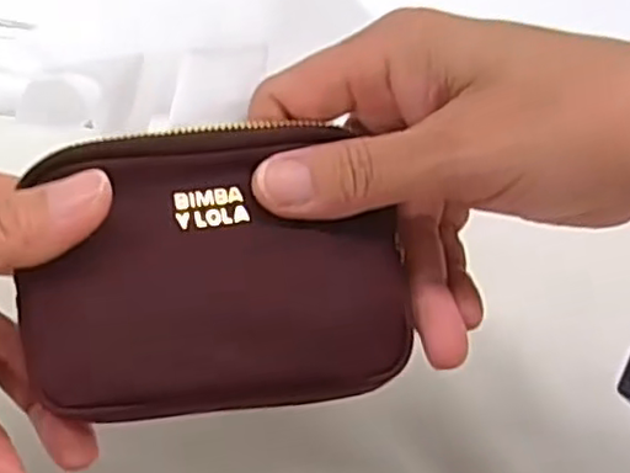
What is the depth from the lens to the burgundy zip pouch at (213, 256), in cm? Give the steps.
Opposite edges: (14, 274), (404, 272)
Real span across the view: about 11.3 cm
Span in pixels = sqrt((404 - 14)^2 + (274 - 272)^2) = 390 px
Focal length: about 780 px
Distance = focal length * real span / span in pixels = 780 * 11.3 / 390 = 22.6 cm
